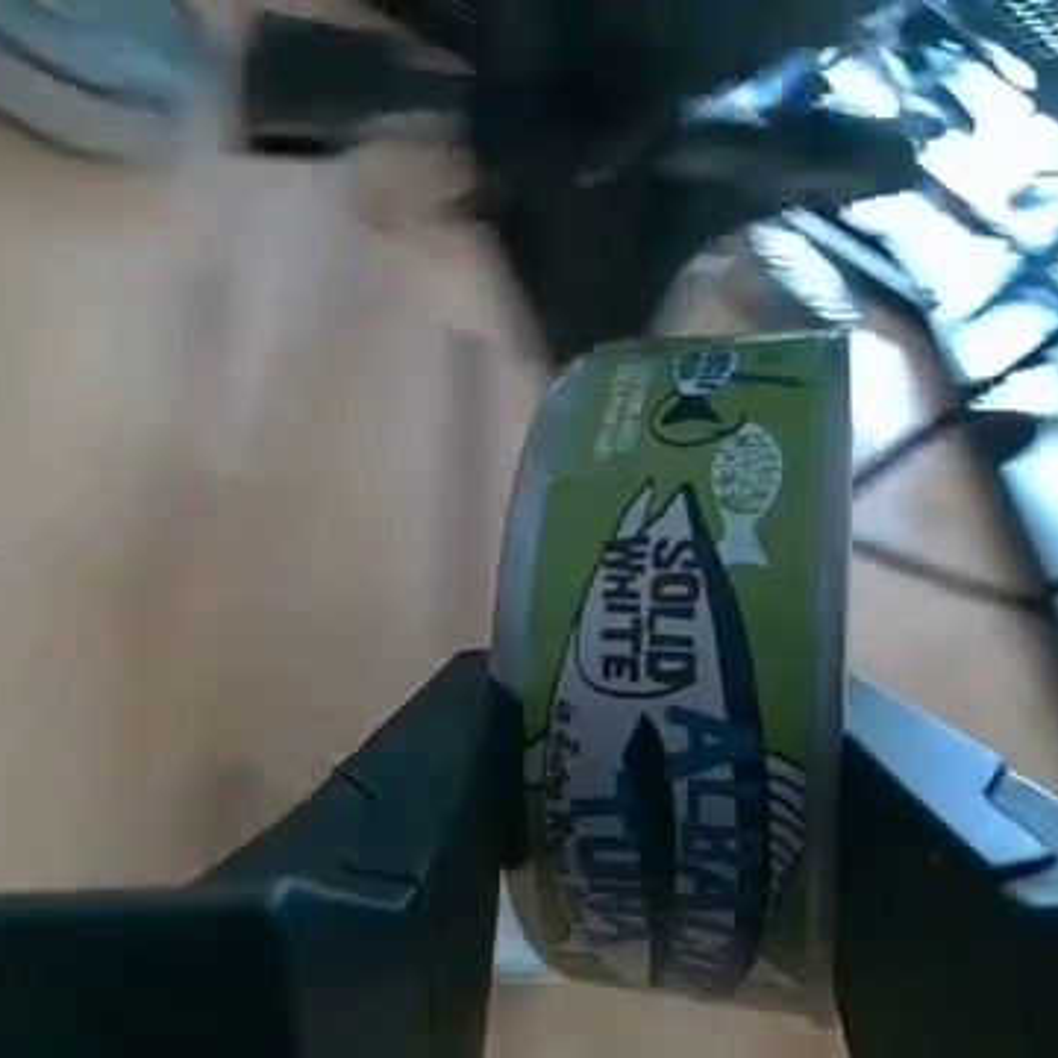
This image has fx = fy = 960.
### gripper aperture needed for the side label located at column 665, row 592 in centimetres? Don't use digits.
three centimetres

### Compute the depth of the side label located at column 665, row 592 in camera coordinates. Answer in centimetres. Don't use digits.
nine centimetres

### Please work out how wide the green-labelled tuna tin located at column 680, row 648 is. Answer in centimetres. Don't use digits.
three centimetres

